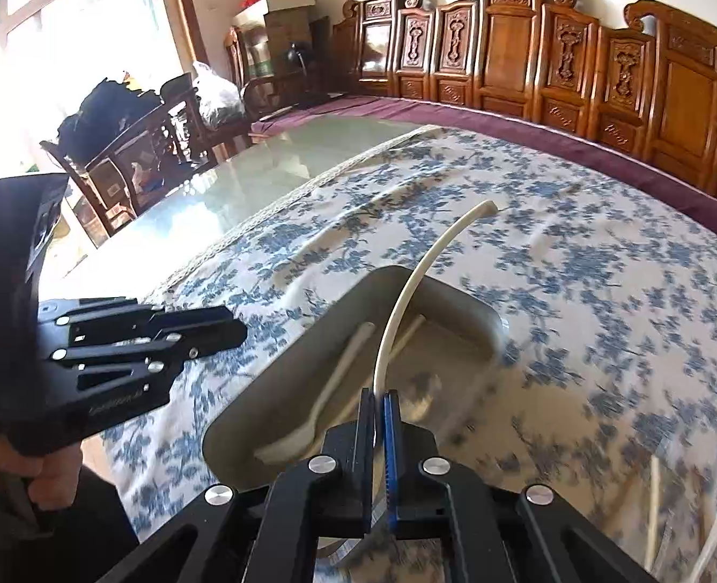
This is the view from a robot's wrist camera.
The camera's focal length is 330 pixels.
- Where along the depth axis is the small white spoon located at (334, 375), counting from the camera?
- 25.9 cm.
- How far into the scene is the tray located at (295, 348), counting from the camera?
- 23.4 cm.
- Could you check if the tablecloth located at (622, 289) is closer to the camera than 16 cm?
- No.
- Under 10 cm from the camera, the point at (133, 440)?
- No.
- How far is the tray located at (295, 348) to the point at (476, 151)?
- 51.1 cm.
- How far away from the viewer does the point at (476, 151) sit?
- 54.9 cm.
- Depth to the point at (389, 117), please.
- 114.6 cm.
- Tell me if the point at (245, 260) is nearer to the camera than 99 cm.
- Yes.
